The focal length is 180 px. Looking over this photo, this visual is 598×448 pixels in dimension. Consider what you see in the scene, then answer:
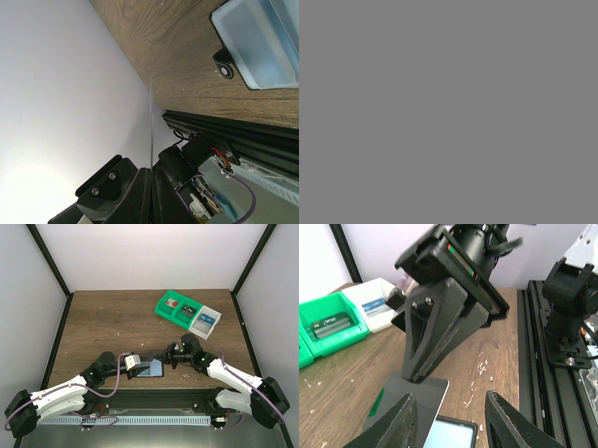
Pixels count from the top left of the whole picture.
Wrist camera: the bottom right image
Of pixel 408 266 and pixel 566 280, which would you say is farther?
pixel 566 280

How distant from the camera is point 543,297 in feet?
1.747

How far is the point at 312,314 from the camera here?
0.486 metres

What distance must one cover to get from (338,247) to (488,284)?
820mm

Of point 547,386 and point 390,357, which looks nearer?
point 547,386

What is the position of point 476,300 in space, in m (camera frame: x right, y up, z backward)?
(0.020, 0.029, -0.145)

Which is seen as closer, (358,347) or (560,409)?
(560,409)

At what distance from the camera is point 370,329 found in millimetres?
434

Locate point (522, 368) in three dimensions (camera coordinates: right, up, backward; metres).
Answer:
(0.137, -0.058, -0.346)

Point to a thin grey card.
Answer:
(422, 394)

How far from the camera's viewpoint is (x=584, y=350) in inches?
13.68

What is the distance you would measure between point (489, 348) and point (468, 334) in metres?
0.257

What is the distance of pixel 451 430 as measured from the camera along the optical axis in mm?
254

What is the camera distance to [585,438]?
0.239 meters

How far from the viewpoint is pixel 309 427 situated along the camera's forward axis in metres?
0.285

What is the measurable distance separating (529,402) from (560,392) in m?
0.055

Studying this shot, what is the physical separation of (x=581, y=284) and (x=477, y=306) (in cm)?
23.8

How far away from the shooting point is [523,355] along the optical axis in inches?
14.54
